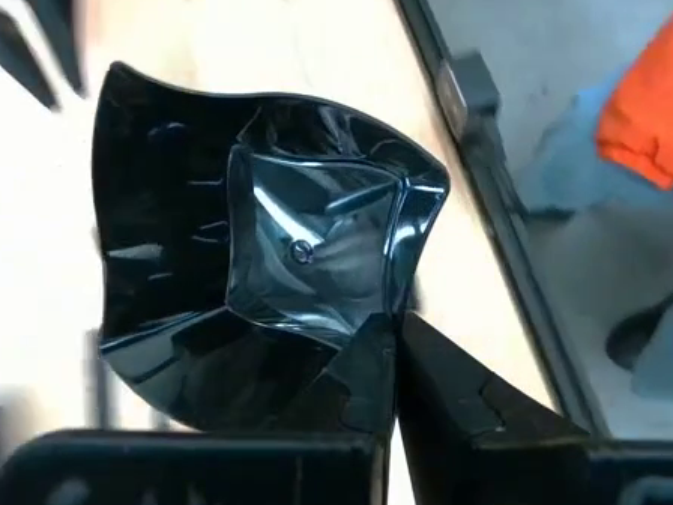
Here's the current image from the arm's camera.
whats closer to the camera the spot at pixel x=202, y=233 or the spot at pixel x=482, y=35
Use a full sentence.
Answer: Comparing the spot at pixel x=202, y=233 and the spot at pixel x=482, y=35, the smaller distance from the camera belongs to the spot at pixel x=202, y=233.
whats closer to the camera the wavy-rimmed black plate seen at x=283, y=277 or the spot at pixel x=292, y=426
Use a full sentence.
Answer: Comparing the wavy-rimmed black plate seen at x=283, y=277 and the spot at pixel x=292, y=426, the smaller distance from the camera belongs to the spot at pixel x=292, y=426.
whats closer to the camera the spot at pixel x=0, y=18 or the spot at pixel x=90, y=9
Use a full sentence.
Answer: Comparing the spot at pixel x=0, y=18 and the spot at pixel x=90, y=9, the smaller distance from the camera belongs to the spot at pixel x=0, y=18.
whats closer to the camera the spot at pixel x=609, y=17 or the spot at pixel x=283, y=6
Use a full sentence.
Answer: Comparing the spot at pixel x=609, y=17 and the spot at pixel x=283, y=6, the smaller distance from the camera belongs to the spot at pixel x=283, y=6.
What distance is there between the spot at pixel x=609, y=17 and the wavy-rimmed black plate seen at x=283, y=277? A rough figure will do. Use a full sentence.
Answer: distance from the spot at pixel x=609, y=17 to the wavy-rimmed black plate seen at x=283, y=277 is roughly 1527 mm
